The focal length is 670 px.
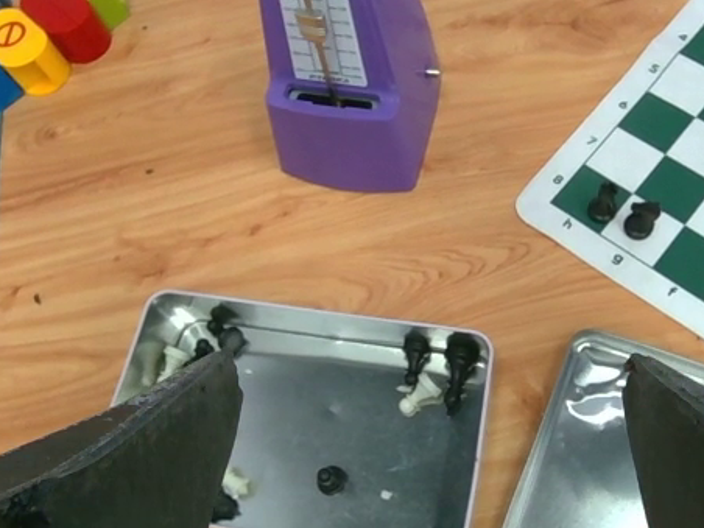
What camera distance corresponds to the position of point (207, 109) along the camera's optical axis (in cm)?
49.9

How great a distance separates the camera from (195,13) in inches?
21.41

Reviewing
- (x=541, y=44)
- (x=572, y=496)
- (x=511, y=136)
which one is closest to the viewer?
(x=572, y=496)

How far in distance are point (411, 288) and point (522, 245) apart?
2.88 inches

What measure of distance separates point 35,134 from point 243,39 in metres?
0.164

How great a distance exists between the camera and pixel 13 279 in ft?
1.525

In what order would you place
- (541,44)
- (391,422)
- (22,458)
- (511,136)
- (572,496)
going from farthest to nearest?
(541,44) > (511,136) > (391,422) > (572,496) > (22,458)

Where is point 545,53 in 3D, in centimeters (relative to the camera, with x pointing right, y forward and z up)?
(13.7, 46.7, 14.8)

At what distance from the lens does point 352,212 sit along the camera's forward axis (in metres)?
0.439

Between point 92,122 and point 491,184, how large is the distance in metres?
0.291

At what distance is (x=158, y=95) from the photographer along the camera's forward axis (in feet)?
1.684

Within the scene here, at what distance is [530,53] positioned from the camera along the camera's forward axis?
1.540ft

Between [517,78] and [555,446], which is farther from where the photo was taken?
[517,78]

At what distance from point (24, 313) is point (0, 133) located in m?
0.155

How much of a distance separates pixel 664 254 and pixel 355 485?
224 mm

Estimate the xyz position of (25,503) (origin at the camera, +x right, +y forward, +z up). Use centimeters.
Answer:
(-3.5, 7.6, -2.6)

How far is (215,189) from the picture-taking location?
46.7cm

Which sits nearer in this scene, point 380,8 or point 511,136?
point 380,8

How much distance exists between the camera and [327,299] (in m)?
0.415

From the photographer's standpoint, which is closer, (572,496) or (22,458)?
(22,458)

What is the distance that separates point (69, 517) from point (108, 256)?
39.6 cm

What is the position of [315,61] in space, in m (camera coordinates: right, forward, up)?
(-0.019, 0.383, 0.112)

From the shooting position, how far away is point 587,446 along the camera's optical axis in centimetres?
34.6
